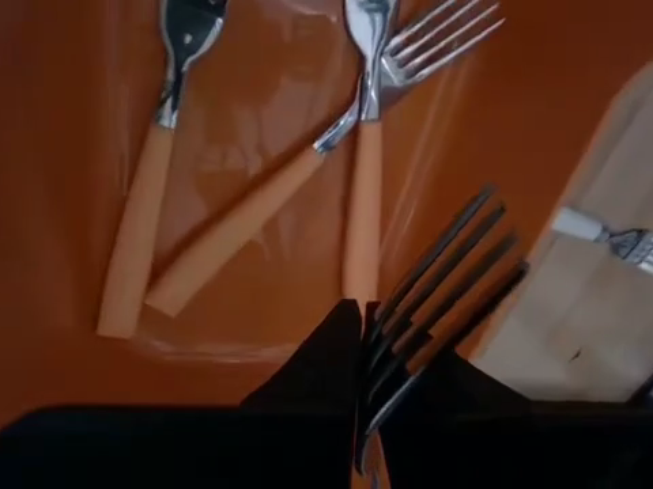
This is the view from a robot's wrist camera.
Q1. If this photo were cropped to just its left half, would most of the handle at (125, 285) survive the crop?
A1. yes

Q2. With x increasing rightward, is the step dx from the image centre to the handle positive?
A2. no

